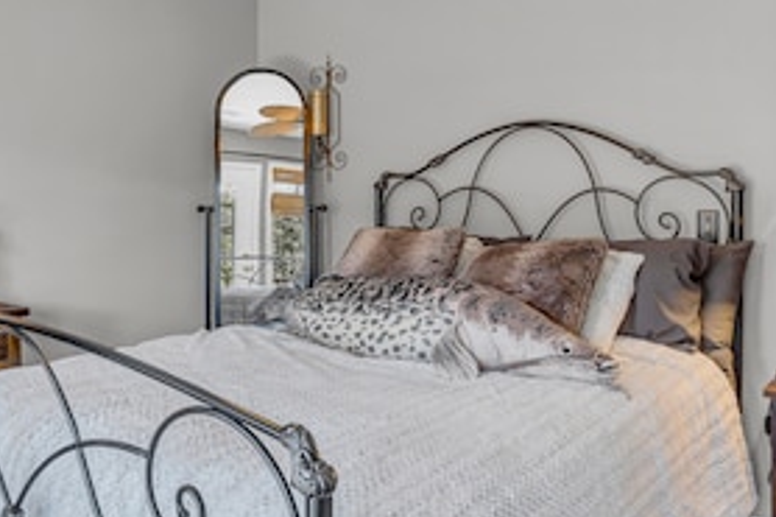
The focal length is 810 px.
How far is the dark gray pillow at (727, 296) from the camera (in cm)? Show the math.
Endpoints: (731, 242), (713, 351)
Real size: about 38.8 cm
Size in pixels = sqrt((731 - 713)^2 + (351 - 242)^2) = 110 px
Depth = focal length * real size / size in pixels = 810 * 38.8 / 110 = 285.7 cm
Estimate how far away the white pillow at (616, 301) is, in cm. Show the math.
Endpoints: (632, 251), (597, 351)
Real size: about 36.2 cm
Size in pixels = sqrt((632 - 597)^2 + (351 - 251)^2) = 106 px
Depth = focal length * real size / size in pixels = 810 * 36.2 / 106 = 276.6 cm
